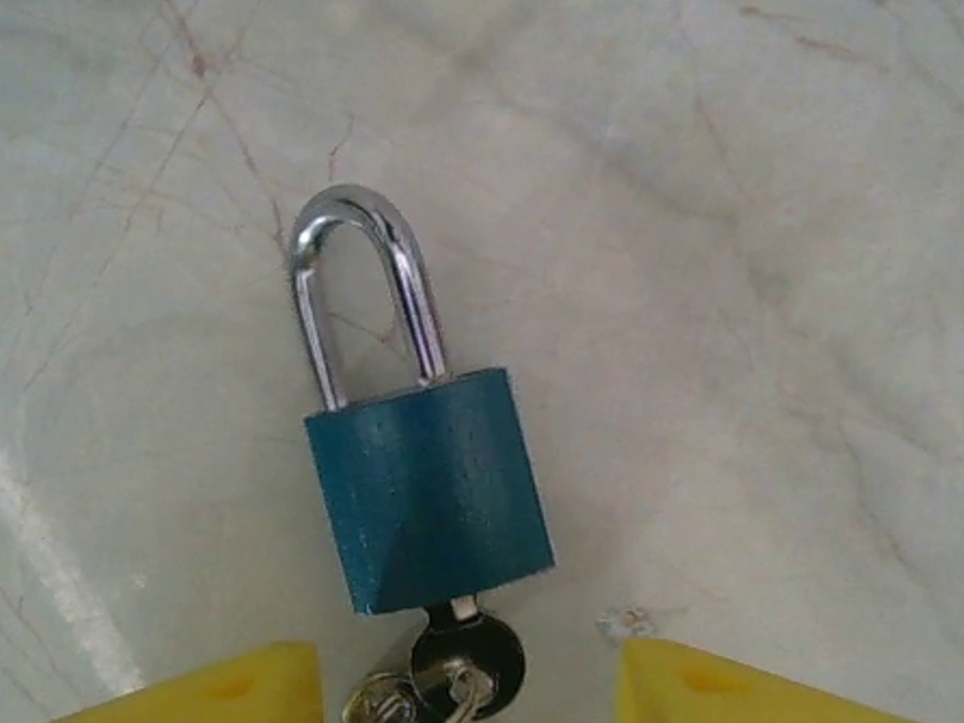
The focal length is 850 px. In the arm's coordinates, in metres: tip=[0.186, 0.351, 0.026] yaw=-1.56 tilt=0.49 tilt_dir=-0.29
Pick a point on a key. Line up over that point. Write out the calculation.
Key: pixel (464, 672)
Going straight down, the gripper lands at: (454, 655)
Offset right in the picture ≈ 0.001 m
Offset up in the picture ≈ -0.002 m
Picture right, in the arm's axes = (cos(yaw), sin(yaw)) = (cos(-1.56), sin(-1.56)) = (0.011, -1.000)
Picture up, in the arm's axes = (-sin(yaw), cos(yaw)) = (1.000, 0.011)
Move = offset right * picture right + offset up * picture up = 0.001 * (0.011, -1.000) + (-0.002) * (1.000, 0.011) = (-0.002, -0.001) m
Target = tip + move = (0.186, 0.351) + (-0.002, -0.001) = (0.184, 0.350) m
Distance to move = sqrt((-0.002)^2 + (-0.001)^2) = 0.002 m
Lined up to begin with (within 0.02 m)? 0.002 < 0.02, so yes
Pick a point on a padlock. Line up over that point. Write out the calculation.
Padlock: pixel (430, 490)
Going straight down, the gripper lands at: (454, 655)
Offset right in the picture ≈ -0.004 m
Offset up in the picture ≈ 0.021 m
Picture right, in the arm's axes = (cos(yaw), sin(yaw)) = (cos(-1.56), sin(-1.56)) = (0.011, -1.000)
Picture up, in the arm's axes = (-sin(yaw), cos(yaw)) = (1.000, 0.011)
Move = offset right * picture right + offset up * picture up = -0.004 * (0.011, -1.000) + 0.021 * (1.000, 0.011) = (0.021, 0.004) m
Target = tip + move = (0.186, 0.351) + (0.021, 0.004) = (0.207, 0.355) m
Distance to move = sqrt(0.021^2 + 0.004^2) = 0.021 m
Lined up to begin with (within 0.02 m)? 0.021 >= 0.02, so no
